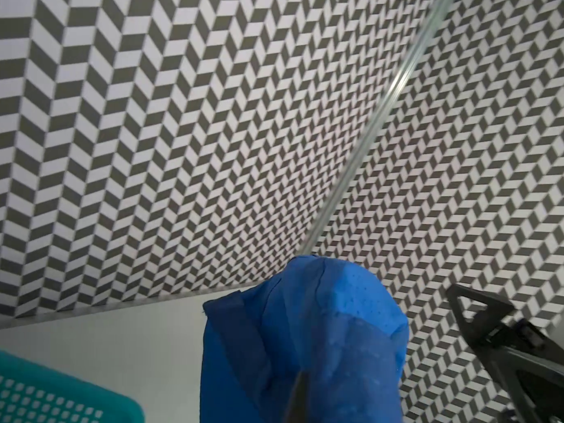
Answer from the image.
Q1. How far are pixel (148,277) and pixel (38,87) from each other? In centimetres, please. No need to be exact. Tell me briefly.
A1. roughly 37 cm

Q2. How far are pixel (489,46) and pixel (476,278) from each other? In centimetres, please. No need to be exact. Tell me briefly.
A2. roughly 50 cm

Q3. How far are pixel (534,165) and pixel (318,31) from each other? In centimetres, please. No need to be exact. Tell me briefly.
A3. roughly 51 cm

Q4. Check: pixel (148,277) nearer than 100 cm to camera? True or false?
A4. True

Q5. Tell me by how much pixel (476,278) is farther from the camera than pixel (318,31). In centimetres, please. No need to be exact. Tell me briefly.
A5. Around 8 cm, I think.

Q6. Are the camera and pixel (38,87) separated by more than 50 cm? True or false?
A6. False

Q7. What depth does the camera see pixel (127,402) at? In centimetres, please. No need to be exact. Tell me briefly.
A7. I'd estimate 33 cm.

